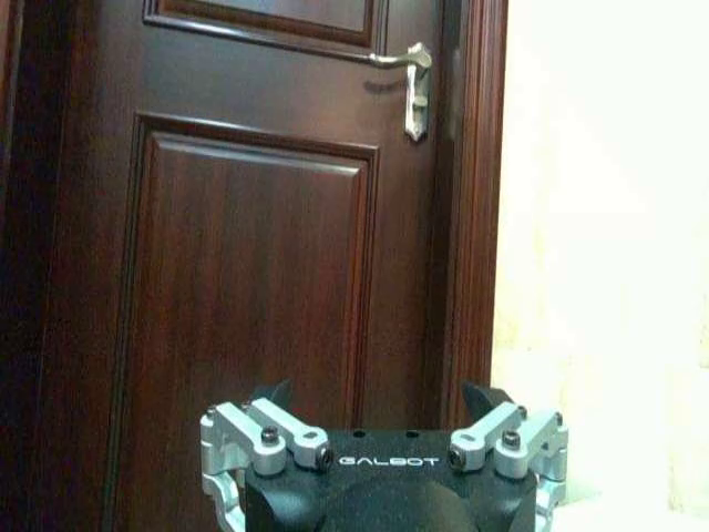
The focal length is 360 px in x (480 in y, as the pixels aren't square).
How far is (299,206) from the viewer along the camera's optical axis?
26.87 inches

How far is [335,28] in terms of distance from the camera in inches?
27.72

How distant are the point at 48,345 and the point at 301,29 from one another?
622 mm

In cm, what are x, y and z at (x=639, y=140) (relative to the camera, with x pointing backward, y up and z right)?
(-66.4, 17.7, 51.6)

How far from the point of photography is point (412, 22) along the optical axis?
0.72 metres

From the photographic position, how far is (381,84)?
0.71 metres

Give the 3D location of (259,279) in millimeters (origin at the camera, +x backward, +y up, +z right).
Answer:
(-669, -17, -188)

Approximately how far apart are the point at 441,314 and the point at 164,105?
0.58 m

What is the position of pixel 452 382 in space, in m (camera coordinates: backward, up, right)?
(-0.590, -0.142, 0.151)

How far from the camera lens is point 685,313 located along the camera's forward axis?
2.163ft

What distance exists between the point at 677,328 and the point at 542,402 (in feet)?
0.94

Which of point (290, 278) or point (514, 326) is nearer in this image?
point (514, 326)

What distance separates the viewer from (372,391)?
686 millimetres

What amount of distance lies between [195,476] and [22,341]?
319 millimetres

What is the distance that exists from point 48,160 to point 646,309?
1.06 meters

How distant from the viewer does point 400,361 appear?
69.3 centimetres

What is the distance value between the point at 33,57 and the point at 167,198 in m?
0.24

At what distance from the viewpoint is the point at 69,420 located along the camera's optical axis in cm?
61.9

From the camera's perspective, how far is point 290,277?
67.6cm
